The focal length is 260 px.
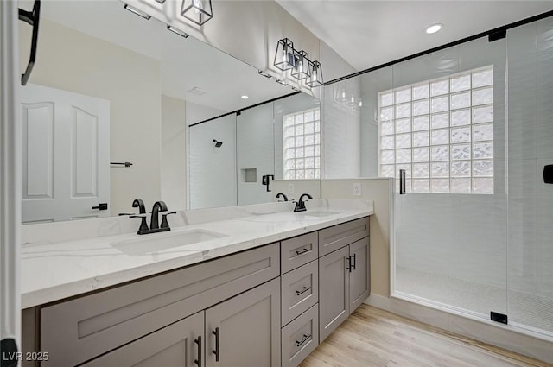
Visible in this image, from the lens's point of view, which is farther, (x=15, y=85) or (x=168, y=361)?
(x=168, y=361)

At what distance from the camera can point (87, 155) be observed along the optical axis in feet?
3.73

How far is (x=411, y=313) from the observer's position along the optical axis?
83.5 inches

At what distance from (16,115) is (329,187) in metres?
2.50

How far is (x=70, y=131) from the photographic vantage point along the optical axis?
1092 millimetres

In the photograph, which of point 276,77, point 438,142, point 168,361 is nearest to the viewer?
point 168,361

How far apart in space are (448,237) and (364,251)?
3.53 ft

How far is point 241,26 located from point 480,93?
2.29 m

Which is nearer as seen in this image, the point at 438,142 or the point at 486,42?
the point at 486,42

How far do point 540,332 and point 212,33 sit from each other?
114 inches

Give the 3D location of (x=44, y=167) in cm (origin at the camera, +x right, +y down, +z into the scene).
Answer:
(-93, -6, 102)

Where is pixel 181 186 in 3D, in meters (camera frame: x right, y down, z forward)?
(-0.56, 0.02, 1.50)

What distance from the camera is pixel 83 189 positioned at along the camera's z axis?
114 centimetres

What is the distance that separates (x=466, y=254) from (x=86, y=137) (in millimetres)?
3208

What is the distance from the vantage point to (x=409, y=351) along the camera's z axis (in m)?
1.69

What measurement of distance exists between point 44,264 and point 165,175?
70 cm

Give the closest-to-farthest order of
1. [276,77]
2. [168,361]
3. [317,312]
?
[168,361] < [317,312] < [276,77]

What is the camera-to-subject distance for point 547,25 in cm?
209

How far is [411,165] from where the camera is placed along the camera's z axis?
9.05 feet

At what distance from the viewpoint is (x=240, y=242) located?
3.56 ft

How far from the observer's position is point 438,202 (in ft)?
8.73

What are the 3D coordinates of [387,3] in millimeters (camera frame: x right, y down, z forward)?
(912, -1484, 2102)
